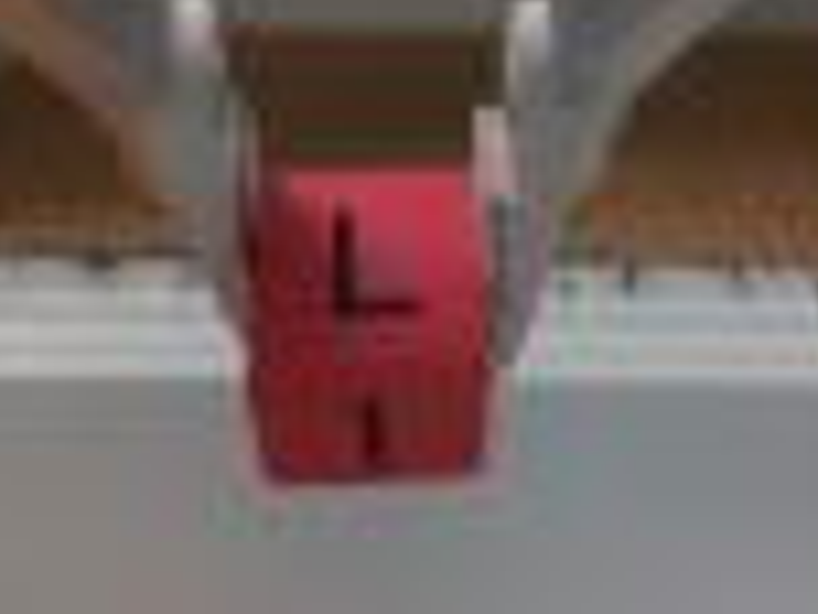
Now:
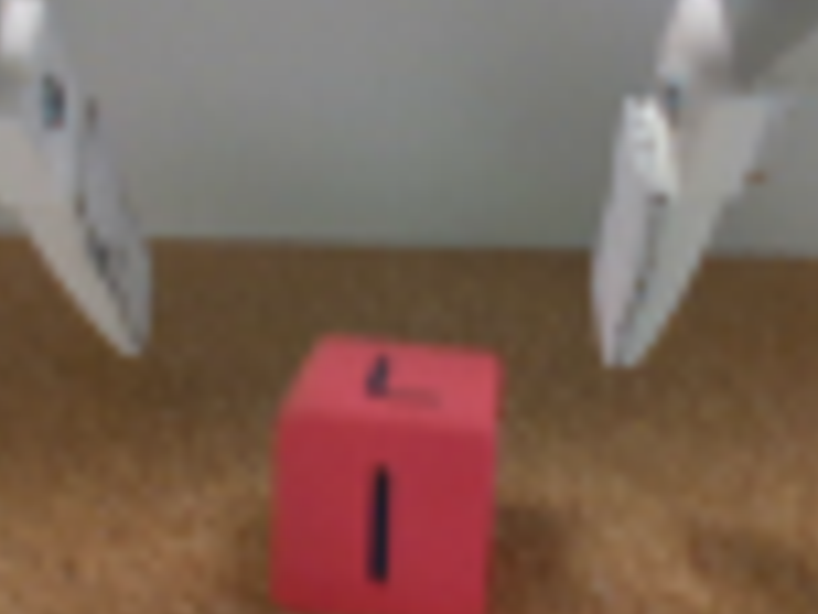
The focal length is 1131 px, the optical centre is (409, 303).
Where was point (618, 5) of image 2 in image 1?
out of view
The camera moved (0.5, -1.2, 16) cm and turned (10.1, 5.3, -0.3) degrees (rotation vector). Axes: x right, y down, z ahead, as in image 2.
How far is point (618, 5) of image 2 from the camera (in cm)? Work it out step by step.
Match in image 1: out of view, so can't triangulate
Depth ≈ 39.6 cm
